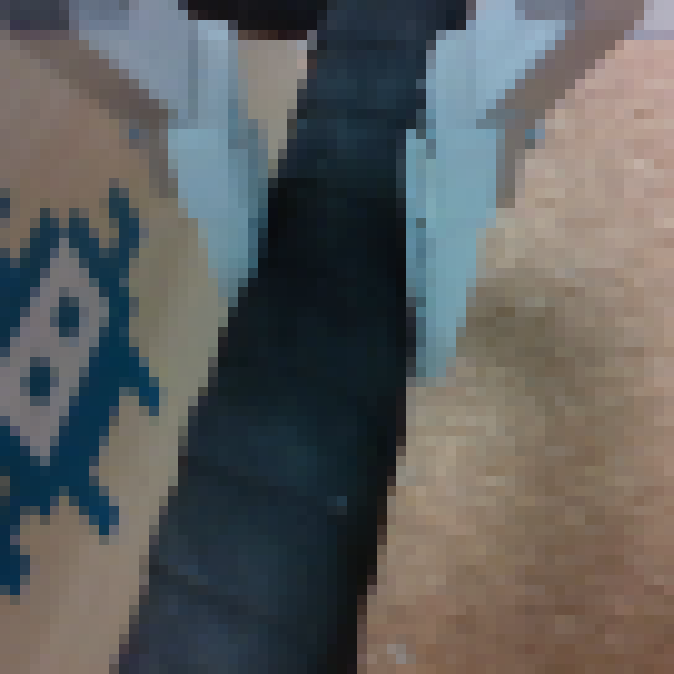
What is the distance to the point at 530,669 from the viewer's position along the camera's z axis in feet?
0.899

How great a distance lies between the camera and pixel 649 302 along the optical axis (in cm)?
33.5

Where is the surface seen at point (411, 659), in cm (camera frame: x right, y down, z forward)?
(2.0, 8.6, 28.2)

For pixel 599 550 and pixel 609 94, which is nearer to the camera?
pixel 599 550

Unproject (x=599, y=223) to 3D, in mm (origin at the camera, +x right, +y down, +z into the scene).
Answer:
(91, -40, 358)

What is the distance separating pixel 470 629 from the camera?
283 millimetres

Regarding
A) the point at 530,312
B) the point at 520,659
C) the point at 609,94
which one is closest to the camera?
the point at 520,659

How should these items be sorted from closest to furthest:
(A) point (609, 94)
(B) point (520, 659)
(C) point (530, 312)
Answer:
1. (B) point (520, 659)
2. (C) point (530, 312)
3. (A) point (609, 94)

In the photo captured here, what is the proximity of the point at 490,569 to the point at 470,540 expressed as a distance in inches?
0.42

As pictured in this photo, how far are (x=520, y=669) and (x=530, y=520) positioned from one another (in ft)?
0.139

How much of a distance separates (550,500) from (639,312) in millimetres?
73

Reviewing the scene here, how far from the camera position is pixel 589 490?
300mm

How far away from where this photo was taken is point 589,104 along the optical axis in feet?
1.295

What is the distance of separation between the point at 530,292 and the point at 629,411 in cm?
5.6

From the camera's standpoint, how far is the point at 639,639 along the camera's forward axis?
0.273 metres

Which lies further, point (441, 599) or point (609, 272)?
point (609, 272)

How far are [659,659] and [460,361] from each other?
0.109 metres

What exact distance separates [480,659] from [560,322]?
0.371ft

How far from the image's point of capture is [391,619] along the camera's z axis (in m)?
0.289

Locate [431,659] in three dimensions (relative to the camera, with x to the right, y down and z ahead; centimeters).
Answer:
(2.5, 8.6, 28.1)

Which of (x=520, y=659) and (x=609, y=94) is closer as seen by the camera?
(x=520, y=659)

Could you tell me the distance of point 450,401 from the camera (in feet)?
1.075

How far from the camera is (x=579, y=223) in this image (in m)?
0.360
